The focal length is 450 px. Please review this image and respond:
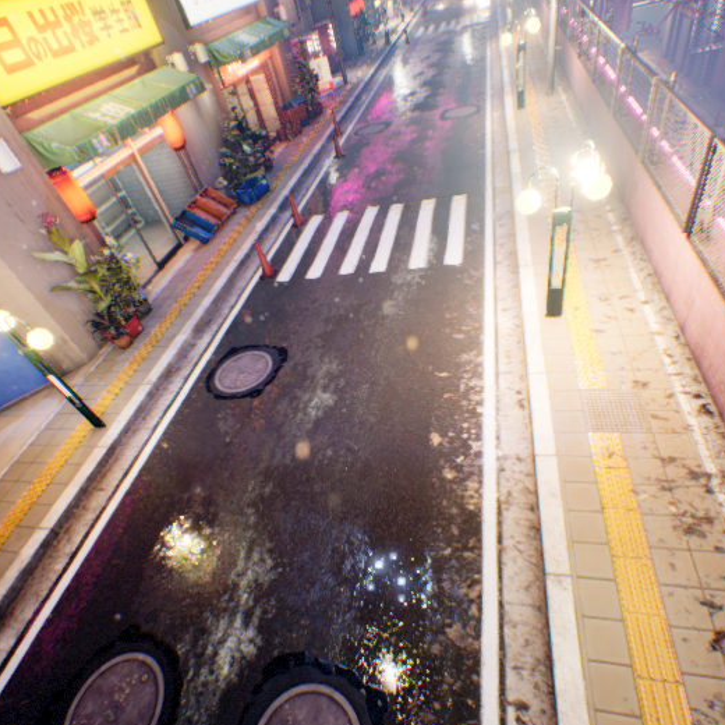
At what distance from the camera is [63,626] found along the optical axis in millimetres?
5043

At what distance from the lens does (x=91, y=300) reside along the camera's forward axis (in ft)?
29.5

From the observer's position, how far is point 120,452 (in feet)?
23.1

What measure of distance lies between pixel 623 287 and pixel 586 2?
25.8 m

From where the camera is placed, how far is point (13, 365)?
799 centimetres

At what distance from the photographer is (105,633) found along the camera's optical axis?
4868mm

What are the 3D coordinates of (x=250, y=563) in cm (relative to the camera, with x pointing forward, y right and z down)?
(512, -132, 239)

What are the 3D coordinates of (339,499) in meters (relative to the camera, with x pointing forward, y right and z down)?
(5.50, -0.29, 1.74)

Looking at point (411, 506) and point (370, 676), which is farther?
point (411, 506)

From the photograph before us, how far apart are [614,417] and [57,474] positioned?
25.6 feet

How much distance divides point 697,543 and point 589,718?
6.23 ft

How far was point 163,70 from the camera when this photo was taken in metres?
11.5

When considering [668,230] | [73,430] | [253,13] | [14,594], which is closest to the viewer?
[14,594]

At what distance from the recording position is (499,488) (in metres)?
5.12

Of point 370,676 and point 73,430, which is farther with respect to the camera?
point 73,430

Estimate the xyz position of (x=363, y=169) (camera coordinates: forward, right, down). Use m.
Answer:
(14.25, 0.02, -5.92)

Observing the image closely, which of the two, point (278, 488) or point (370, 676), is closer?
point (370, 676)

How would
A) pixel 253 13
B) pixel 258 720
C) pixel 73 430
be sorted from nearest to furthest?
pixel 258 720 < pixel 73 430 < pixel 253 13

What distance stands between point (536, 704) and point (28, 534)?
6.46 metres

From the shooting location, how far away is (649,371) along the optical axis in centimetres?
566

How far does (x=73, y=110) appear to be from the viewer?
9235mm

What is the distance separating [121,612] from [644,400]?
6.67 m

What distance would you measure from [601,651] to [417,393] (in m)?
3.76
